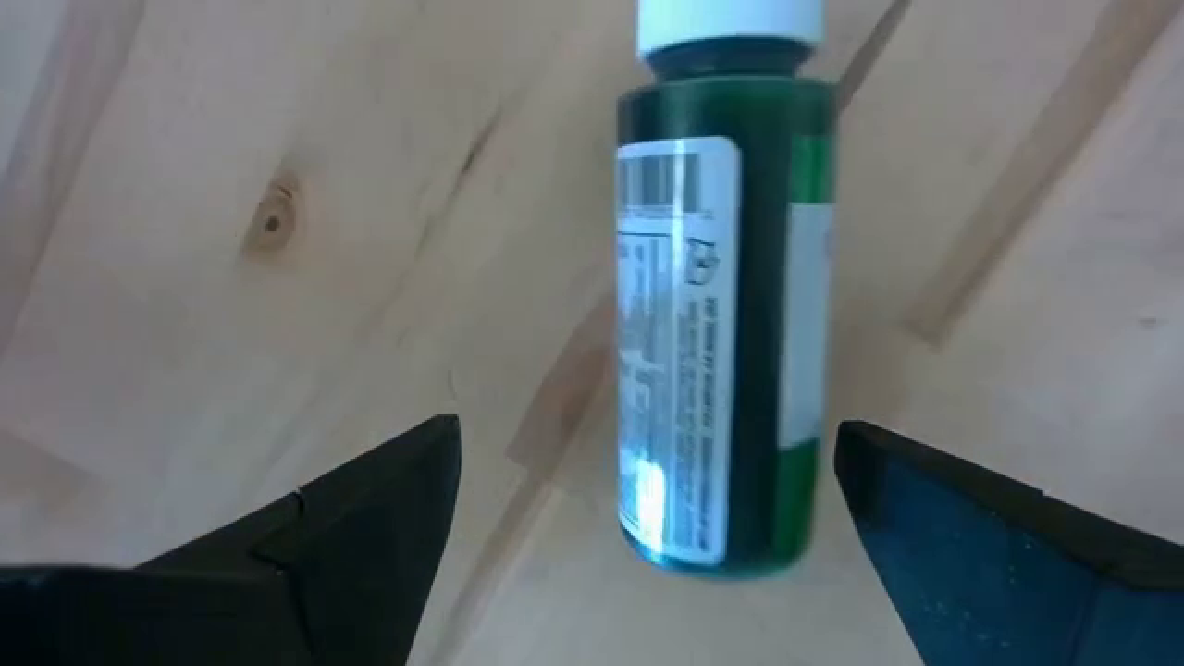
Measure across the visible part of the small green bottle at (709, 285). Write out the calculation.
True size ~ 3.1 cm
Edge pixels: (619, 282), (828, 290)
Size in pixels = sqrt((828 - 619)**2 + (290 - 282)**2) = 209 px
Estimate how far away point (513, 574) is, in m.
0.13
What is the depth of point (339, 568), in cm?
6.6
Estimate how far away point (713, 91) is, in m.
0.08
